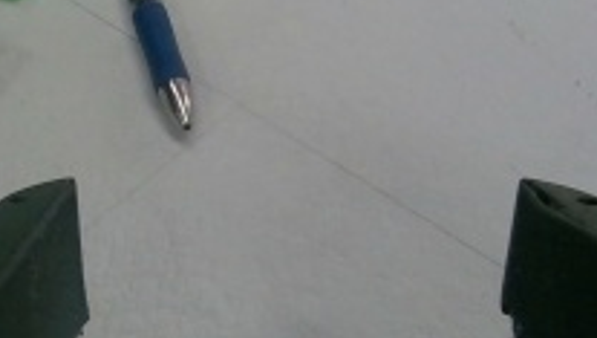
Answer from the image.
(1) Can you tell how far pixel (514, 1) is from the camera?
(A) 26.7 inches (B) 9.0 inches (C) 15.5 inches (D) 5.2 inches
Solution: (B)
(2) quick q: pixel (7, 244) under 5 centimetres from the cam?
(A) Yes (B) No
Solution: (B)
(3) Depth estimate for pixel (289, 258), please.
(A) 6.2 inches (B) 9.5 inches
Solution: (A)
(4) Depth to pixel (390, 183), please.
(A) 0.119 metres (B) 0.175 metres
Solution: (B)
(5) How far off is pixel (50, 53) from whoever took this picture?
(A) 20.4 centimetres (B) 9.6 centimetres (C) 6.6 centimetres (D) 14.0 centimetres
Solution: (A)
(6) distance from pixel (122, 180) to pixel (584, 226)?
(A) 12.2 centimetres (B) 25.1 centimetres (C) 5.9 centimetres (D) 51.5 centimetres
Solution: (A)
